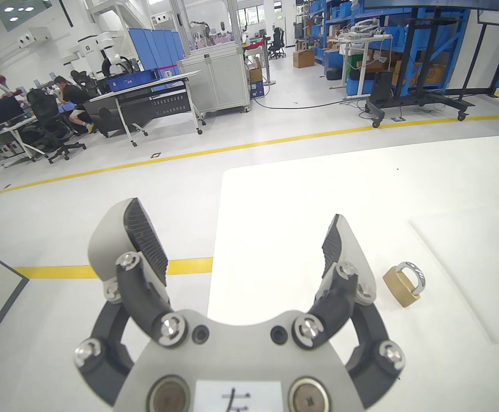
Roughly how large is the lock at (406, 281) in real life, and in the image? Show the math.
True size ~ 4.5 cm
Edge pixels: (395, 266), (418, 298)
Apparent size = sqrt((418 - 395)**2 + (298 - 266)**2) = 39 px
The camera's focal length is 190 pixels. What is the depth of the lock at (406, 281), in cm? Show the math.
Depth = focal length * true size / apparent size = 190 * 4.5 / 39 = 21.9 cm
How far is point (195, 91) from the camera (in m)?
2.76
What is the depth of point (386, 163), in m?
0.42
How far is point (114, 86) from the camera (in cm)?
218.2
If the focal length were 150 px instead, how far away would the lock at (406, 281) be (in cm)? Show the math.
Depth = focal length * true size / apparent size = 150 * 4.5 / 39 = 17.3 cm
